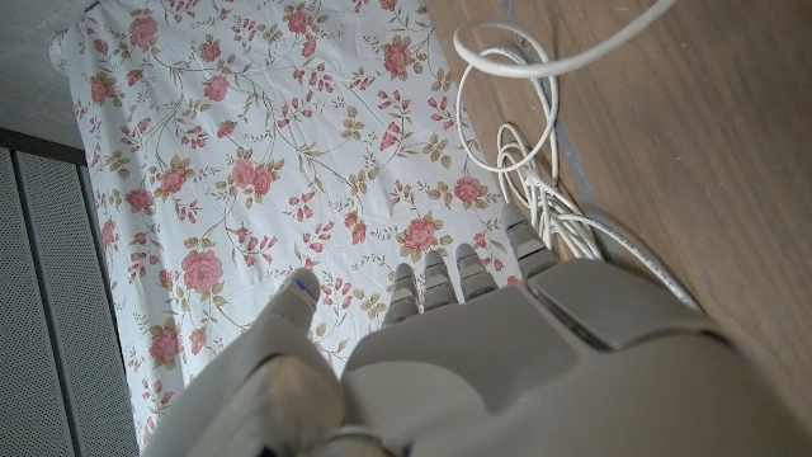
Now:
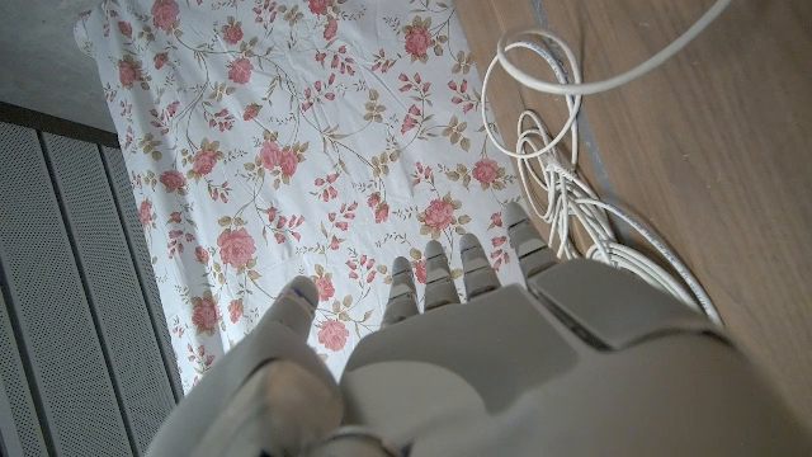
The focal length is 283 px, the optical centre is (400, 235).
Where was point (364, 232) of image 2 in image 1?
[340, 255]
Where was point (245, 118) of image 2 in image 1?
[219, 135]
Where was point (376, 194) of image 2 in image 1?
[353, 214]
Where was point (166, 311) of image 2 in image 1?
[123, 342]
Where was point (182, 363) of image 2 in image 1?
[135, 402]
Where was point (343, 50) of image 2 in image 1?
[321, 67]
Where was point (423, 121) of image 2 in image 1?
[402, 138]
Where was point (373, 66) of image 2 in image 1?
[352, 84]
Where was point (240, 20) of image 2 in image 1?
[218, 39]
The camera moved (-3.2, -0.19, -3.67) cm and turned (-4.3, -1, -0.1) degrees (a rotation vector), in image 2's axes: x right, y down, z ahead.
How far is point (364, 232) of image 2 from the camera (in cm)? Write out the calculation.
In image 1: (340, 255)
Lens distortion: small
Corrected for the turn = (340, 255) rotated by (4.3, 1, 0.1) degrees = (345, 234)
Parallax in x = 345 − 364 = -19 px
Pixels from centre = 345 − 400 = -55 px
Depth = (focal length × move right − pixels from centre × move ahead) ÷ parallax = (283 × (-3.2) − (-55) × (-3.67)) ÷ (-19) = (-905.6 − 201.85) ÷ (-19) = -1107.45 ÷ (-19) = 58.3 cm
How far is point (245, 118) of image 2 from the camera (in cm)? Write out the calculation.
In image 1: (219, 135)
Lens distortion: small, but non-square pixels can throw off triangulation
Estimated depth ≈ 65.2 cm
